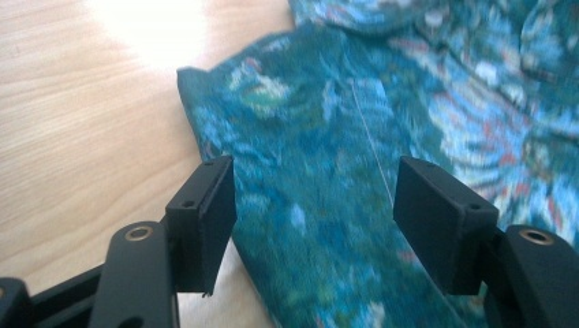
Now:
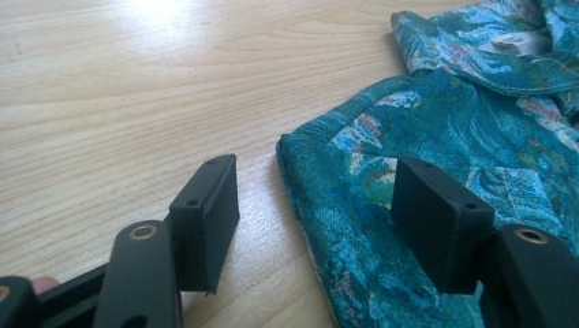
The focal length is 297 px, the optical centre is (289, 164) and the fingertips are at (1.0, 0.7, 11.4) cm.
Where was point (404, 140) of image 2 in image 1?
[282, 72]
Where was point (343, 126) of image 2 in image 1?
[233, 67]
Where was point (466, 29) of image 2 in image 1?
out of view
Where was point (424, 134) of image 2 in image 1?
[298, 67]
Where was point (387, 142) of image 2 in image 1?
[267, 75]
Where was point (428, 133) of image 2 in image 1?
[302, 66]
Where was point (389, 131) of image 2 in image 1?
[268, 67]
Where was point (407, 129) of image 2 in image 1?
[283, 64]
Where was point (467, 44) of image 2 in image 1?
[345, 3]
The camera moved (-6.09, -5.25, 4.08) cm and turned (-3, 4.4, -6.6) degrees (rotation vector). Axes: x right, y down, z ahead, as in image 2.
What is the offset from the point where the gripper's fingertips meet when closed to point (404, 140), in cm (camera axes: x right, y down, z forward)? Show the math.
In image 1: (282, 72)
Lens distortion: small
With the camera's turn undone = (282, 72) rotated by (3, -4.4, 6.6) degrees = (271, 53)
Disparity in x = 271 − 404 = -133 px
Pixels from centre = 271 − 289 = -18 px
Depth = (focal length × move right − pixels from centre × move ahead) / disparity = (297 × (-6.09) − (-18) × 4.08) / (-133) = (-1808.73 − (-73.44)) / (-133) = -1735.29 / (-133) = 13.0 cm
Right of the camera = (x − centre x) × depth / focal length = (404 − 289) × 13.0 / 297 = 5.0 cm
Down from the camera = (y − centre y) × depth / focal length = (140 − 164) × 13.0 / 297 = -1.1 cm
Offset = (right, down, depth) − fingertips = (5.0, -1.1, 13.0) − (1.0, 0.7, 11.4) = (4.0, -1.8, 1.6) cm
Between the fingers? no
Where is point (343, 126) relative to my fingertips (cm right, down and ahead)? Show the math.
In image 1: (233, 67)
Lens distortion: small
With the camera's turn undone = (233, 67) rotated by (3, -4.4, 6.6) degrees = (221, 40)
Disparity in x = 221 − 343 = -122 px
Pixels from centre = 221 − 289 = -68 px
Depth = (focal length × move right − pixels from centre × move ahead) / disparity = (297 × (-6.09) − (-68) × 4.08) / (-122) = (-1808.73 − (-277.44)) / (-122) = -1531.29 / (-122) = 12.6 cm
Right of the camera = (x − centre x) × depth / focal length = (343 − 289) × 12.6 / 297 = 2.3 cm
Down from the camera = (y − centre y) × depth / focal length = (126 − 164) × 12.6 / 297 = -1.6 cm
Offset = (right, down, depth) − fingertips = (2.3, -1.6, 12.6) − (1.0, 0.7, 11.4) = (1.3, -2.3, 1.2) cm
Between the fingers? no
